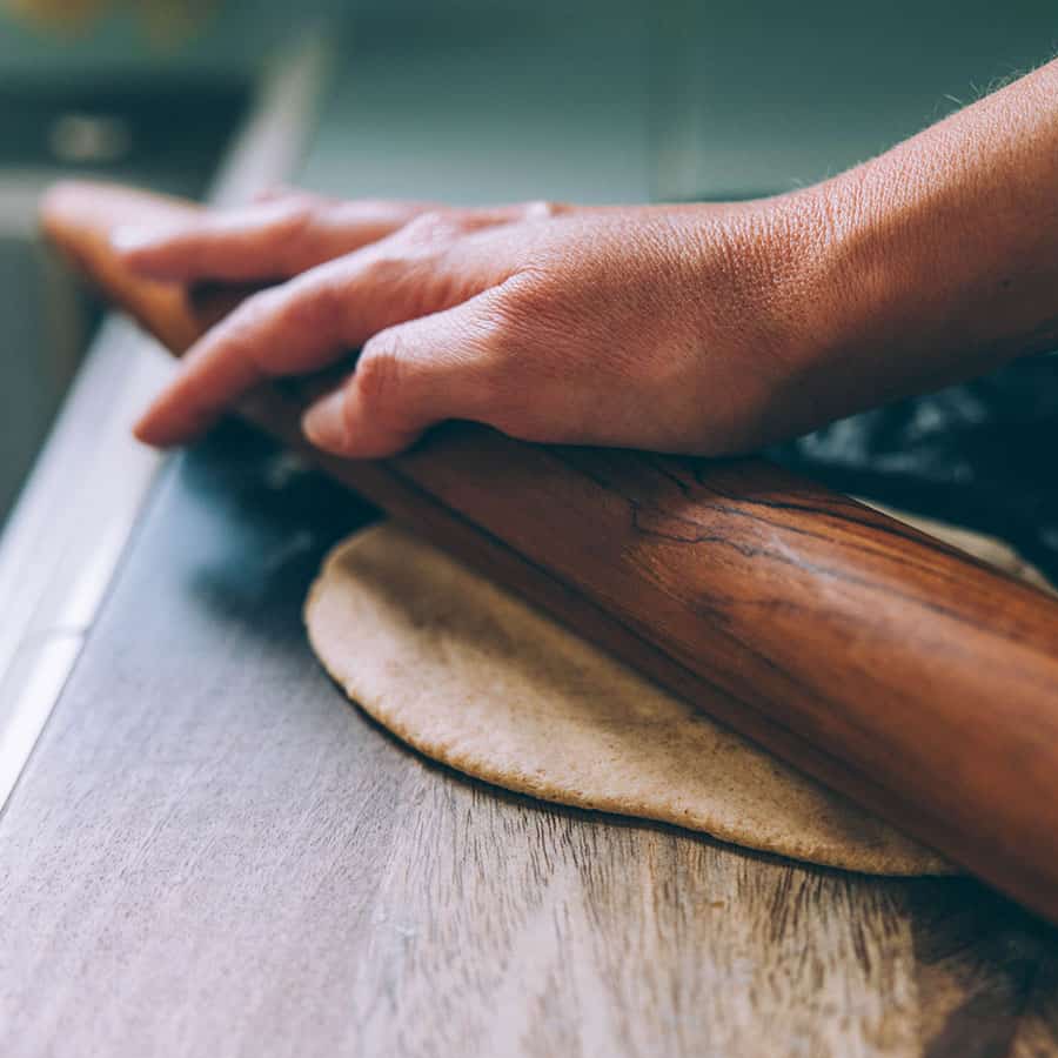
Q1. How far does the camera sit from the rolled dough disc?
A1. 40.8 cm

